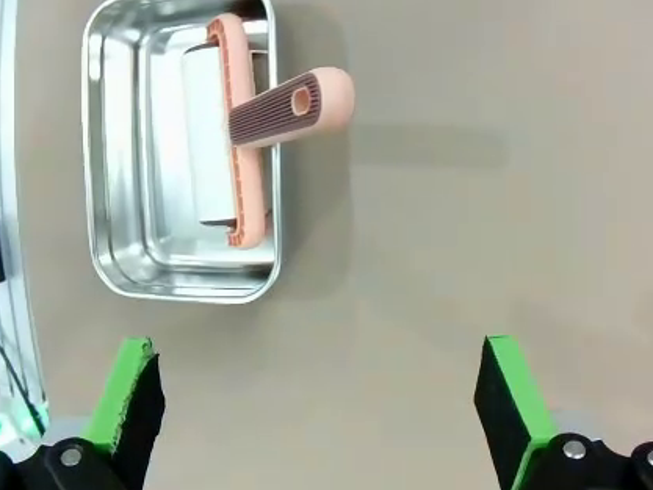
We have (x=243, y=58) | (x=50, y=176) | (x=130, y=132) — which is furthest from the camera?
(x=50, y=176)

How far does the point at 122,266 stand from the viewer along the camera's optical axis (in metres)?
0.355

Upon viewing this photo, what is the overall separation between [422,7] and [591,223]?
165 mm

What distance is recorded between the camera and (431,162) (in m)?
0.334

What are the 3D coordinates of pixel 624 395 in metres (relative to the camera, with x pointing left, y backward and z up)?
(-0.190, -0.326, -0.099)

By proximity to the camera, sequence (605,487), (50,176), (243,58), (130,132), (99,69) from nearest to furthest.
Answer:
(605,487), (243,58), (99,69), (130,132), (50,176)

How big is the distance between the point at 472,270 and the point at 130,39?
0.268m

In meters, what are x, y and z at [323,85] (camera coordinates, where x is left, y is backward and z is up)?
(0.001, -0.203, 0.058)

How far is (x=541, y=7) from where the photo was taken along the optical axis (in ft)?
0.988

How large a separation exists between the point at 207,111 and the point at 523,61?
0.618 feet

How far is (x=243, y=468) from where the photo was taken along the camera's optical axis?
0.404m

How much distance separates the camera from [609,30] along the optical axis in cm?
29.3

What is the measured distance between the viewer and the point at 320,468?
38.8 cm

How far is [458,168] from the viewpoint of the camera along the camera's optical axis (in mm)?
331

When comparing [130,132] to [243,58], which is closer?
[243,58]

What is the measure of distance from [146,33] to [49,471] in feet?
1.083

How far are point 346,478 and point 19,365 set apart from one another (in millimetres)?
471

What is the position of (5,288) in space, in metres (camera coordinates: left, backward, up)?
(0.391, -0.622, -0.059)

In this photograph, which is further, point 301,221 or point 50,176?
point 50,176

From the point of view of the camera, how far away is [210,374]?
396mm

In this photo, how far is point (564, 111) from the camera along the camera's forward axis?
30.9 centimetres

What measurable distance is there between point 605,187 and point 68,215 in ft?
1.233

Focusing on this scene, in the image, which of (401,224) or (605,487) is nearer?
(605,487)
